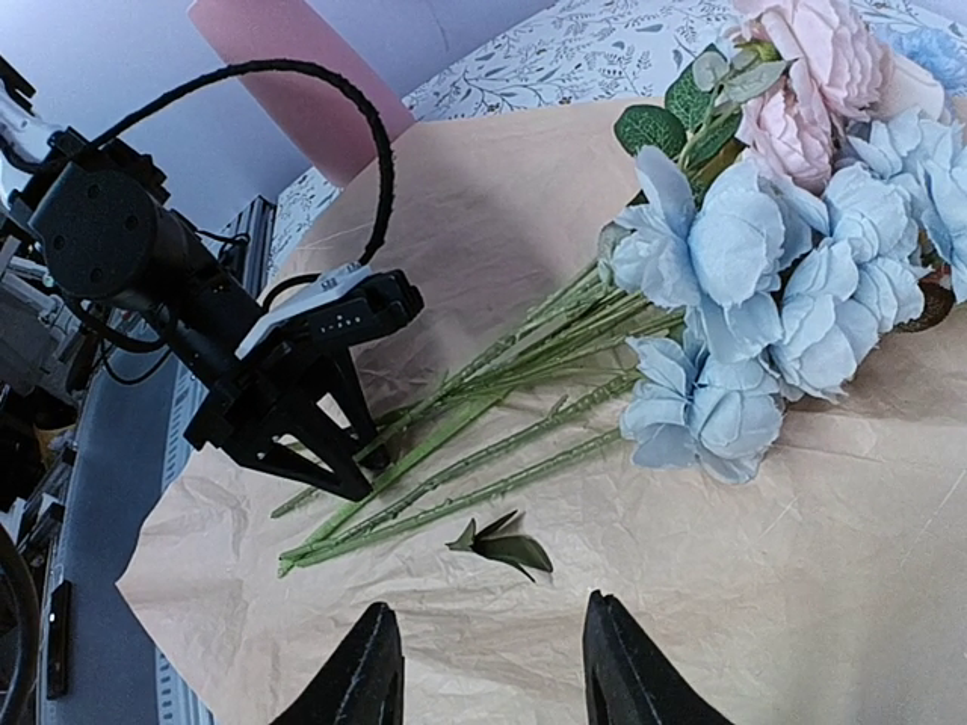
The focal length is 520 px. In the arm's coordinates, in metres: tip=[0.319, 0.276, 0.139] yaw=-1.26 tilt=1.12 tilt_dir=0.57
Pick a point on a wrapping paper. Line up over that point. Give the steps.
Wrapping paper: at (804, 589)
Spot straight below the gripper: (641, 641)
Gap right in the image ≈ 0.068 m
Gap up in the image ≈ 0.005 m
Image right, in the arm's axes = (cos(yaw), sin(yaw)) = (cos(-1.26), sin(-1.26)) = (0.306, -0.952)
Image up, in the arm's axes = (-sin(yaw), cos(yaw)) = (0.952, 0.306)
Move = gap right × image right + gap up × image up = 0.068 × (0.306, -0.952) + 0.005 × (0.952, 0.306) = (0.026, -0.063) m
Target = tip + move = (0.319, 0.276) + (0.026, -0.063) = (0.345, 0.213) m
Length of the move = √(0.026² + (-0.063)²) = 0.068 m
Already lined up (within 0.02 m)? 0.068 ≥ 0.02, so no
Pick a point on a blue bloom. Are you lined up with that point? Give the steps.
Blue bloom: at (703, 411)
Spot straight below the gripper: (641, 641)
Gap right in the image ≈ 0.045 m
Gap up in the image ≈ 0.077 m
Image right, in the arm's axes = (cos(yaw), sin(yaw)) = (cos(-1.26), sin(-1.26)) = (0.306, -0.952)
Image up, in the arm's axes = (-sin(yaw), cos(yaw)) = (0.952, 0.306)
Move = gap right × image right + gap up × image up = 0.045 × (0.306, -0.952) + 0.077 × (0.952, 0.306) = (0.087, -0.019) m
Target = tip + move = (0.319, 0.276) + (0.087, -0.019) = (0.406, 0.257) m
Length of the move = √(0.087² + (-0.019)²) = 0.089 m
Lined up (within 0.02 m)? 0.089 ≥ 0.02, so no
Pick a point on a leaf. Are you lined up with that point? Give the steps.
Leaf: at (642, 127)
Spot straight below the gripper: (641, 641)
Gap right in the image ≈ 0.061 m
Gap up in the image ≈ 0.195 m
Image right, in the arm's axes = (cos(yaw), sin(yaw)) = (cos(-1.26), sin(-1.26)) = (0.306, -0.952)
Image up, in the arm's axes = (-sin(yaw), cos(yaw)) = (0.952, 0.306)
Move = gap right × image right + gap up × image up = 0.061 × (0.306, -0.952) + 0.195 × (0.952, 0.306) = (0.204, 0.002) m
Target = tip + move = (0.319, 0.276) + (0.204, 0.002) = (0.523, 0.278) m
Length of the move = √(0.204² + 0.002²) = 0.204 m
Lined up (within 0.02 m)? 0.204 ≥ 0.02, so no
